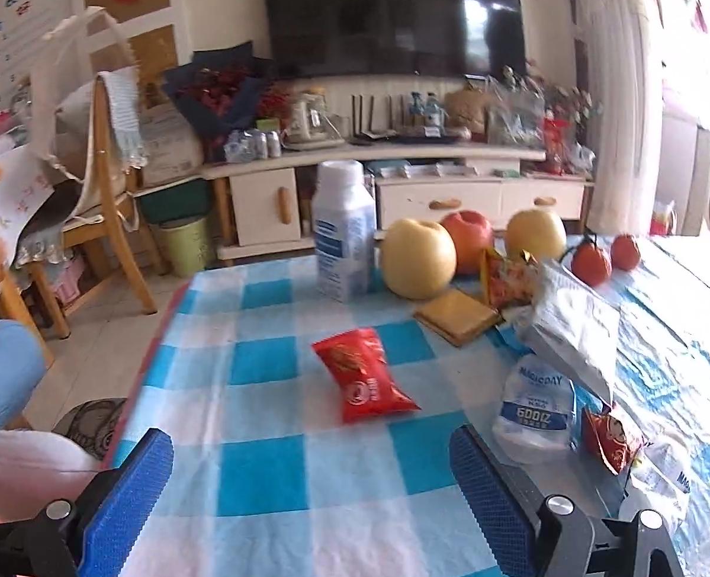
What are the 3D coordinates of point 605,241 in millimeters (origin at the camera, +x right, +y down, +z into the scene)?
(421, -90, 503)

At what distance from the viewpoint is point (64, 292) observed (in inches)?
48.89

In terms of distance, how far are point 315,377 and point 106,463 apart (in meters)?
0.172

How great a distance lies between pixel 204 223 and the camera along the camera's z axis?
1363mm

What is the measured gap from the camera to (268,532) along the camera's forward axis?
15.9cm

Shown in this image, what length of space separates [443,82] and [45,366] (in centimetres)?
180.2

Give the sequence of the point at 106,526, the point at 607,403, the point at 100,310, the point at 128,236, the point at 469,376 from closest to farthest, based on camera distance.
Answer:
the point at 106,526 → the point at 607,403 → the point at 469,376 → the point at 100,310 → the point at 128,236

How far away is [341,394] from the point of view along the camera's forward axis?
0.238 meters

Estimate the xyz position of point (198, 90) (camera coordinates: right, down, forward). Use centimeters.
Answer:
(-55.2, -75.8, 112.7)

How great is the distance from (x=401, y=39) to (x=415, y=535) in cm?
171.9

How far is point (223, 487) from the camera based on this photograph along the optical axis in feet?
0.604

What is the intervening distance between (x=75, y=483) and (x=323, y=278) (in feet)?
0.972

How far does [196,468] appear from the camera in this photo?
0.637 feet

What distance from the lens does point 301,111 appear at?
3.966 feet

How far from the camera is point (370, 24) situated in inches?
50.38

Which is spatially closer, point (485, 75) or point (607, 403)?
point (607, 403)

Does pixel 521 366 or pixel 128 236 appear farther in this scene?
pixel 128 236
